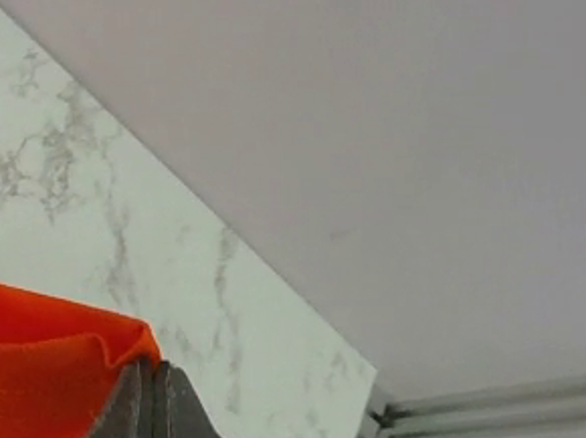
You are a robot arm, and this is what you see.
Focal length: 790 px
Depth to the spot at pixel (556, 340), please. I'd say 623 mm.
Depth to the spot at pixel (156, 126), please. I'd say 592 mm.
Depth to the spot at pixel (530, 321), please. I'd say 617 mm.
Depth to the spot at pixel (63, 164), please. I'd say 548 mm.
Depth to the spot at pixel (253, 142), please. I'd say 573 mm.
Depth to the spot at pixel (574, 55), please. I'd say 457 mm.
